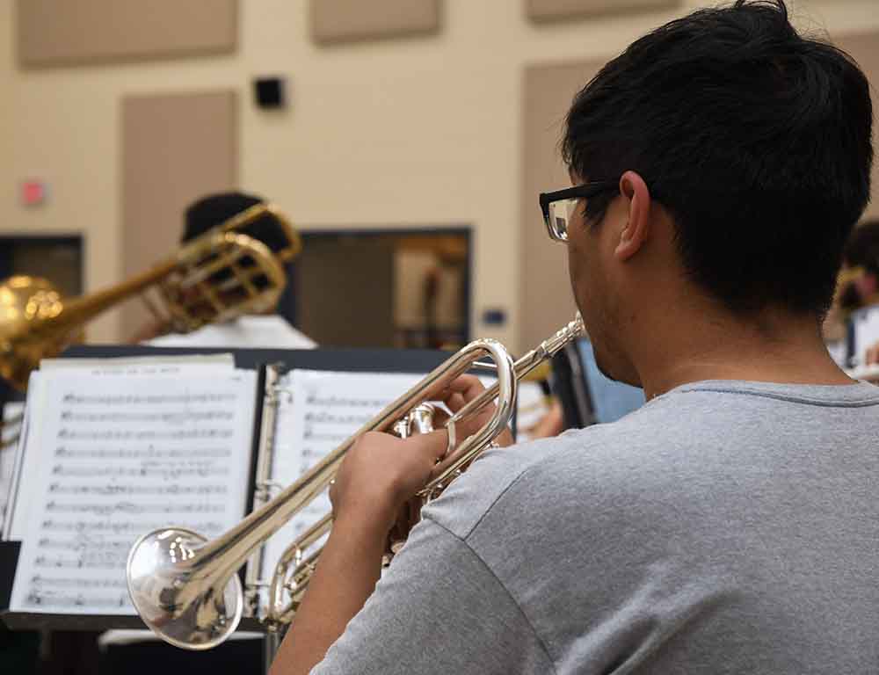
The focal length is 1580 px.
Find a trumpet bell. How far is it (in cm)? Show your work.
Location: (180, 591)
Edges: (139, 539), (221, 642)
Span in pixels = sqrt((221 - 139)^2 + (642 - 539)^2) = 132 px
Real span ≈ 11.1 cm
Depth = focal length * real span / span in pixels = 1580 * 11.1 / 132 = 132.9 cm
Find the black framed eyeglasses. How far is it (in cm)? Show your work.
Location: (567, 205)
Edges: (545, 222), (617, 180)
Span in pixels = sqrt((617 - 545)^2 + (222 - 180)^2) = 83 px
Real span ≈ 5.8 cm
Depth = focal length * real span / span in pixels = 1580 * 5.8 / 83 = 110.4 cm
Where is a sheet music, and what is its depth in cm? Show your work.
Location: (125, 476)
Edges: (10, 603), (250, 371)
Span in pixels = sqrt((250 - 10)^2 + (603 - 371)^2) = 334 px
Real span ≈ 31.8 cm
Depth = focal length * real span / span in pixels = 1580 * 31.8 / 334 = 150.4 cm
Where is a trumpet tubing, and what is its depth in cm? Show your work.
Location: (207, 568)
Edges: (144, 620), (580, 322)
Span in pixels = sqrt((580 - 144)^2 + (620 - 322)^2) = 528 px
Real span ≈ 44.0 cm
Depth = focal length * real span / span in pixels = 1580 * 44.0 / 528 = 131.7 cm
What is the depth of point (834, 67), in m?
1.040
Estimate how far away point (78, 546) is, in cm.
148.1
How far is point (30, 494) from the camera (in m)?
1.498
